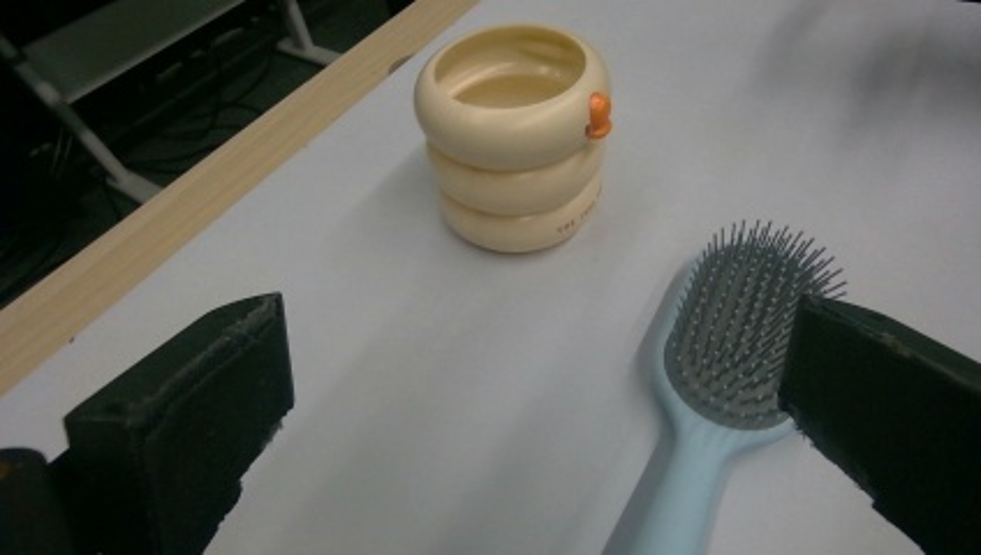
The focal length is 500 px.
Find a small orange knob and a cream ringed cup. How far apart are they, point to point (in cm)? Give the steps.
Small orange knob: at (600, 112), depth: about 24.2 cm
Cream ringed cup: at (517, 130), depth: about 23.6 cm
Gap across the image: about 4.2 cm
Depth gap = 24.2 - 23.6 = 0.6 cm
Straight-line distance = sqrt(gap across the image^2 + depth gap^2) = sqrt(4.2^2 + 0.6^2) = 4.2 cm
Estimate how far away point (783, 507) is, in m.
0.217
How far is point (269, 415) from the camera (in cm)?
7.8
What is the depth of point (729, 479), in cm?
22.5
